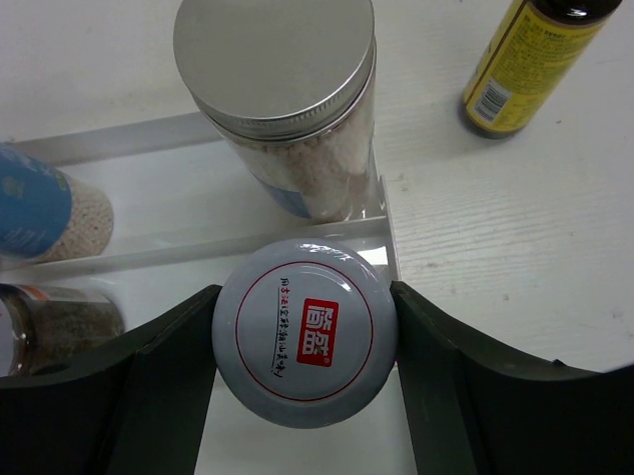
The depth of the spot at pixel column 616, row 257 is 228 mm.
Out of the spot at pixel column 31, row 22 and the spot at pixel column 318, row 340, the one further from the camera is the spot at pixel column 31, row 22.
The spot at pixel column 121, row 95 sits 288 mm from the camera.
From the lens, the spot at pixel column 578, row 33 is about 156 mm away.
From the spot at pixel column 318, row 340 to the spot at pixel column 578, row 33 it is 159 mm.
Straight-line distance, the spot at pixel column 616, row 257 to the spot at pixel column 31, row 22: 447 mm.
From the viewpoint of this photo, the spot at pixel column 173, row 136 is 260 mm away.
